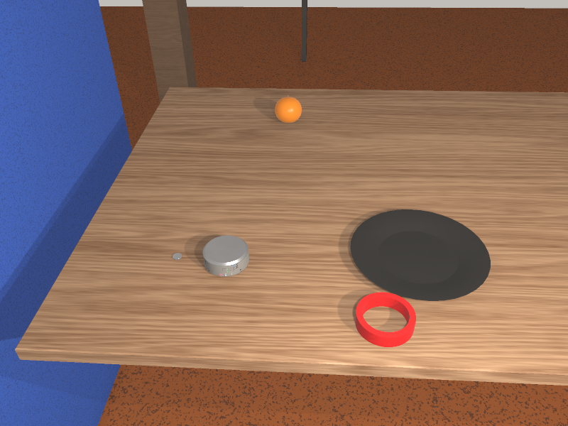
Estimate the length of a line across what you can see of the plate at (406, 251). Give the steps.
Physical span ≈ 25.5 cm
Edges: (351, 239), (489, 270)
Apparent span = √((489 - 351)² + (270 - 239)²) = 141 px
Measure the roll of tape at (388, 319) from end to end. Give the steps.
Physical span ≈ 9.5 cm
Edges: (356, 313), (415, 325)
Apparent span = √((415 - 356)² + (325 - 313)²) = 60 px
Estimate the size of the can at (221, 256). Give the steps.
Physical span ≈ 8.3 cm
Edges: (203, 256), (248, 256)
Apparent span = 248 - 203 = 45 px
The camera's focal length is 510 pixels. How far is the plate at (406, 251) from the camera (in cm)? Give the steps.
Distance from the camera = focal length × physical span / apparent span = 510 × 25.5 / 141 = 92.2 cm
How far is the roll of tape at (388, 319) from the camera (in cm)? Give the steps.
Distance from the camera = focal length × physical span / apparent span = 510 × 9.5 / 60 = 80.8 cm
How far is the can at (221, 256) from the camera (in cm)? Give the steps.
Distance from the camera = focal length × physical span / apparent span = 510 × 8.3 / 45 = 94.1 cm
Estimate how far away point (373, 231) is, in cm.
102.1
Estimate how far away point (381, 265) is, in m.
0.951
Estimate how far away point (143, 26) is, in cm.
466.9
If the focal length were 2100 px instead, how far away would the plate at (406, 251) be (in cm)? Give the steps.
Distance from the camera = focal length × physical span / apparent span = 2100 × 25.5 / 141 = 379.8 cm
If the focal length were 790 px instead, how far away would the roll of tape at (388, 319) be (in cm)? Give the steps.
Distance from the camera = focal length × physical span / apparent span = 790 × 9.5 / 60 = 125.1 cm
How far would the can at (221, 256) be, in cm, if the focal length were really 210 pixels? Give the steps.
Distance from the camera = focal length × physical span / apparent span = 210 × 8.3 / 45 = 38.7 cm
